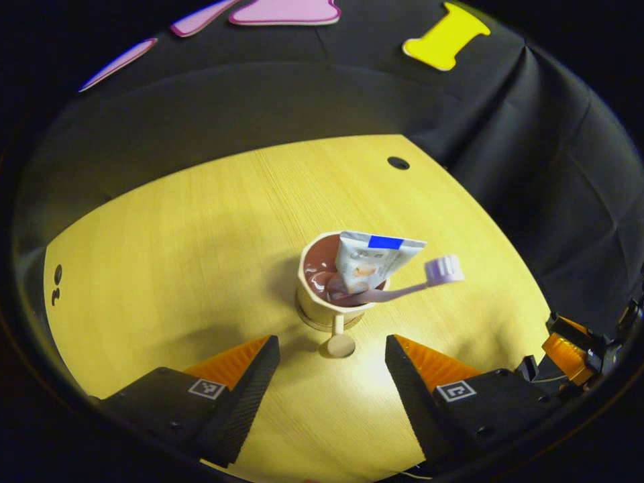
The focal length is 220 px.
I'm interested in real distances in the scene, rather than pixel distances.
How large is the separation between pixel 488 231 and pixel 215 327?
1.574 ft

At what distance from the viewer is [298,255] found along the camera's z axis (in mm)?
268

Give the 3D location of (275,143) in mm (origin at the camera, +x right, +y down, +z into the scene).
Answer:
(-93, -216, 372)

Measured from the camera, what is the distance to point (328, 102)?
1.000 ft

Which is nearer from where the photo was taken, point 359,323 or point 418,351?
point 418,351

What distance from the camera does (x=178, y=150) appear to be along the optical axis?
26.3 centimetres

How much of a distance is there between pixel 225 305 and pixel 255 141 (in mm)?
312

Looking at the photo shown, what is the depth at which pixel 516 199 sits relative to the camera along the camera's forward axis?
0.45m

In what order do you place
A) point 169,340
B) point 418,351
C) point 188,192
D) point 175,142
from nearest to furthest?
point 418,351
point 169,340
point 175,142
point 188,192

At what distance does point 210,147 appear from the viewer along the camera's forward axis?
0.30 m

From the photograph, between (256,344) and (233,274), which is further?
(233,274)

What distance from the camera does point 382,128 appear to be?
0.43 m

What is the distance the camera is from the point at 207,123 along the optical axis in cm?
24.7

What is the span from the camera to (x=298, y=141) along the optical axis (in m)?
0.39

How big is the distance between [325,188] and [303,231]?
0.320ft

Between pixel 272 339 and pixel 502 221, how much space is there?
777 mm

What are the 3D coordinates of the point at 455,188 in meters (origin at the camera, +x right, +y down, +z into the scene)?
(0.281, -0.131, 0.383)

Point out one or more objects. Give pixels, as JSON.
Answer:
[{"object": "coaster", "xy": [328, 320]}]
